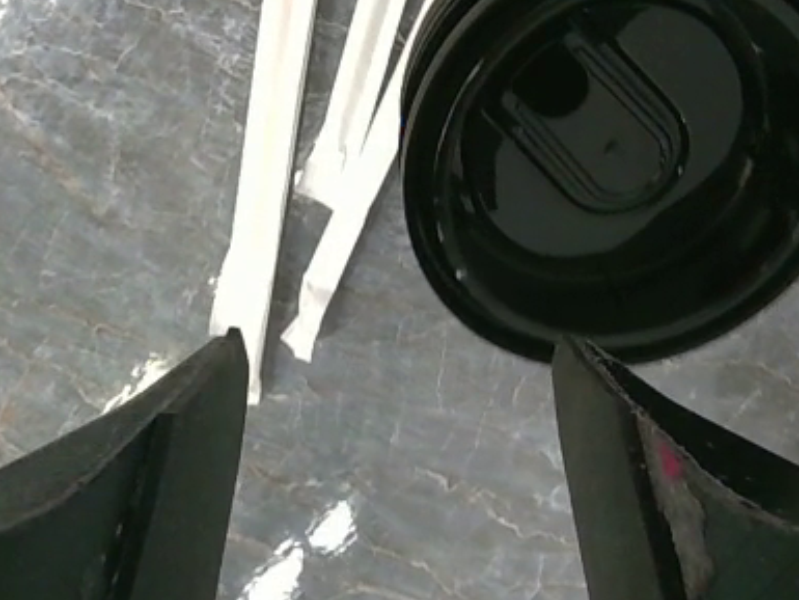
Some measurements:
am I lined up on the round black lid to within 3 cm no
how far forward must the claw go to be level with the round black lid About 4.9 cm, forward only.
